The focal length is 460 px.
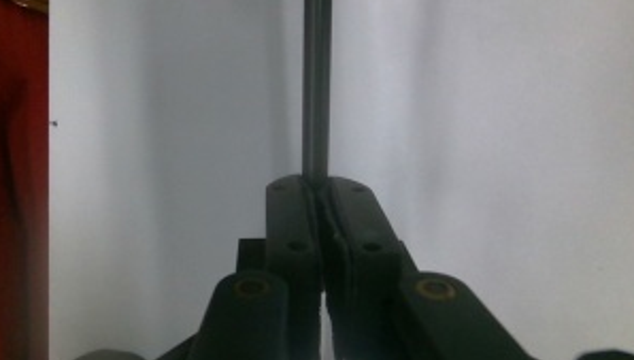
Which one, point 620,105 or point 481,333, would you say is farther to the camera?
point 620,105

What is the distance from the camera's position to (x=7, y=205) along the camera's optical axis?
20.2cm

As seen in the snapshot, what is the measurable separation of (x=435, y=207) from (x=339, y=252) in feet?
0.254

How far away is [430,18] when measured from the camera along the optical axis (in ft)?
0.498

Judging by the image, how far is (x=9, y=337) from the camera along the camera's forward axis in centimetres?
20.7

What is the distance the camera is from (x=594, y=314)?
149mm

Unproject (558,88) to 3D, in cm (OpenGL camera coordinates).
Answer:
(7.4, 2.8, -15.0)

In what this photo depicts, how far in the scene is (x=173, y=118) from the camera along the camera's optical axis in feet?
0.506

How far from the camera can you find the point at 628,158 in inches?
5.86

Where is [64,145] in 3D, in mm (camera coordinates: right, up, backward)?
(-89, 12, -155)

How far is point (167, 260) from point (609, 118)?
148 millimetres

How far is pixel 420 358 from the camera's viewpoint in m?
0.063

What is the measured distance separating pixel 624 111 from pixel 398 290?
0.117 m

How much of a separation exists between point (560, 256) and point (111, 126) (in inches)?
6.00

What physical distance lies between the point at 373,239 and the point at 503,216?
0.278 ft

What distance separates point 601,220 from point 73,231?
172 mm

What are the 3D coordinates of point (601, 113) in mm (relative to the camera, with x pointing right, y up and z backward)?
(86, 20, -149)

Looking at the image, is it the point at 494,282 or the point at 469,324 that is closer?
the point at 469,324

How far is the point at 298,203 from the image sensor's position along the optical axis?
0.093m

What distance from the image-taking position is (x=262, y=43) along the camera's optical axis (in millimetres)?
154
